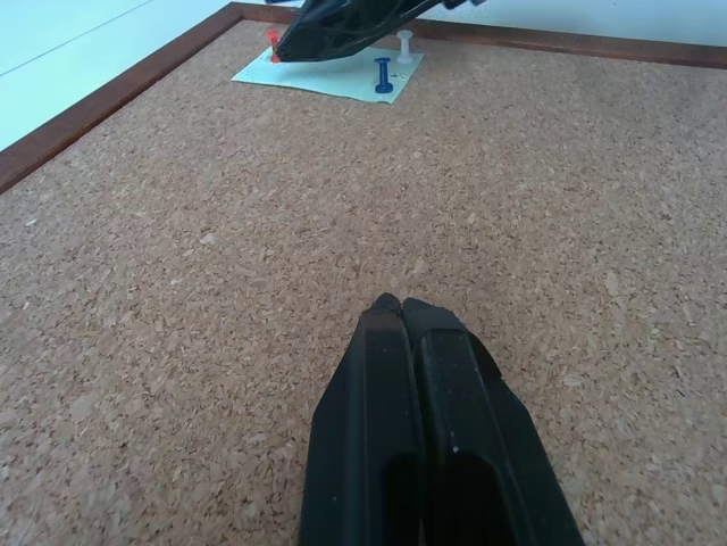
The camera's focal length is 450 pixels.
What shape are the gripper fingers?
The gripper fingers are long and taper to narrow, rounded tips.
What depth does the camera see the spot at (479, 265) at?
Roughly 12.1 cm.
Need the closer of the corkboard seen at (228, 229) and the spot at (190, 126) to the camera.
The corkboard seen at (228, 229) is closer to the camera.
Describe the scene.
A speckled brown corkboard with a dark reddish-brown frame fills most of the view. Near its far edge is a pale green sheet of paper with red, blue and white push pins, partly hidden by a dark object. Black gripper fingers reach in from the bottom.
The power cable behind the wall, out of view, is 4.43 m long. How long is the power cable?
The power cable is 4.43 m long.
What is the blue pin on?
The blue pin is on a pale green sheet of paper.
